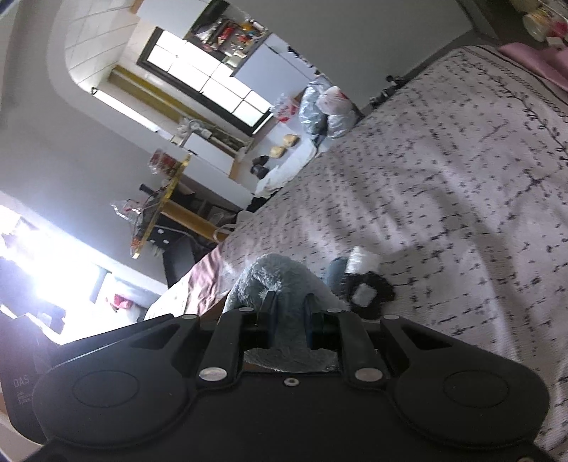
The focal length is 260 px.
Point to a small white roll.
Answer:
(362,261)

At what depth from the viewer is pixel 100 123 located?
1.352 m

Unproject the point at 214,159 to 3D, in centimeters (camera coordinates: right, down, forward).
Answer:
(-90.4, -87.5, 289.4)

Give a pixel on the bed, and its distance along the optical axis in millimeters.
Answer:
(443,178), 302 millimeters

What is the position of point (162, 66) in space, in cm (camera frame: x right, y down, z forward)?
(-159.4, -206.9, 248.8)

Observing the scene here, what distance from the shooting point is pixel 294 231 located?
0.546 meters

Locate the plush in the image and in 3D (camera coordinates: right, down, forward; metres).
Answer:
[273,281], at (-0.009, 0.024, 0.135)

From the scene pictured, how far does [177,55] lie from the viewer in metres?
2.408

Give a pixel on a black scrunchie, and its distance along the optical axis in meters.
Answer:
(369, 295), 0.286 meters

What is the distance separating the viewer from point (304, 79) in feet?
7.457

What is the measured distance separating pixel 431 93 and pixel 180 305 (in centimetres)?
104.1

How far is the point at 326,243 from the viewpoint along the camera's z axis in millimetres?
439

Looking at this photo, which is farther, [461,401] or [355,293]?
[355,293]

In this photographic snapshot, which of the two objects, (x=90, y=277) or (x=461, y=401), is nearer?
(x=461, y=401)

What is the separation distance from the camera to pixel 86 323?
199.8 centimetres

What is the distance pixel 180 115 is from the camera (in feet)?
9.486

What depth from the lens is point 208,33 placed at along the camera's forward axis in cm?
215.3

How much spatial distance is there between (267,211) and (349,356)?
0.622m

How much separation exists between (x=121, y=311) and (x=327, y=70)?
274.6cm

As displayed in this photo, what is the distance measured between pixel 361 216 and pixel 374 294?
0.153m

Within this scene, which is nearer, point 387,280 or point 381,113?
point 387,280
